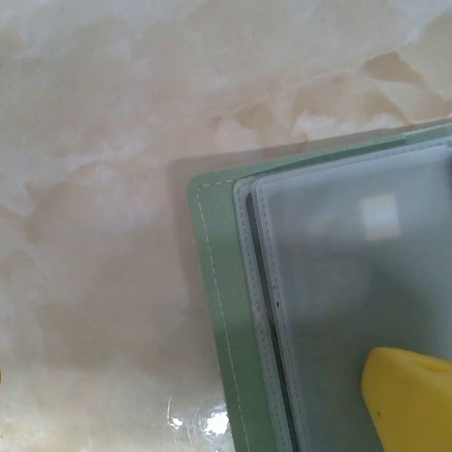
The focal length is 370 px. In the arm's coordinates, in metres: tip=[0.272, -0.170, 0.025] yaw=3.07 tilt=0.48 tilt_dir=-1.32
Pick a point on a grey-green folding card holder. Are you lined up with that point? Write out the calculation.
Grey-green folding card holder: pixel (314, 242)
Where the gripper would land: (190, 344)
Gap right in the picture ≈ 0.034 m
Gap up in the picture ≈ 0.031 m
Picture right, in the arm's axes = (cos(yaw), sin(yaw)) = (cos(3.07), sin(3.07)) = (-0.997, 0.072)
Picture up, in the arm's axes = (-sin(yaw), cos(yaw)) = (-0.072, -0.997)
Move = gap right × picture right + gap up × picture up = 0.034 × (-0.997, 0.072) + 0.031 × (-0.072, -0.997) = (-0.036, -0.028) m
New position = tip + move = (0.272, -0.170) + (-0.036, -0.028) = (0.236, -0.198) m
Length of the move = √((-0.036)² + (-0.028)²) = 0.046 m
Lined up (within 0.02 m)? 0.046 ≥ 0.02, so no
